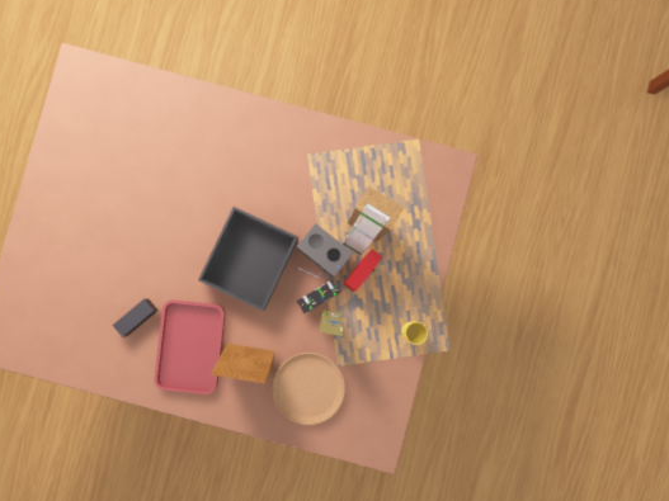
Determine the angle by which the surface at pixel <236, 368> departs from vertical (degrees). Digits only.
19
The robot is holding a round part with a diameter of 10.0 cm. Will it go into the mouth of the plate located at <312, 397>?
Yes.
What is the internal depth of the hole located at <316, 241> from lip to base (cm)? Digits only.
1.2
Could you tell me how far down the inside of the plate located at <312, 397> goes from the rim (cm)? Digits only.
1.1
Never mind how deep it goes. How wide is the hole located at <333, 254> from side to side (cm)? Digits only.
3.3
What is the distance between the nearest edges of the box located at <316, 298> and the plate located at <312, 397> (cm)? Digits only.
9.4
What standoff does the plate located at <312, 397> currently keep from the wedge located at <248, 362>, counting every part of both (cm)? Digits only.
1.2
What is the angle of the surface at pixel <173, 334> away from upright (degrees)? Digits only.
90
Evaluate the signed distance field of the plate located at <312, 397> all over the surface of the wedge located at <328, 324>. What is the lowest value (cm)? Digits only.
6.1
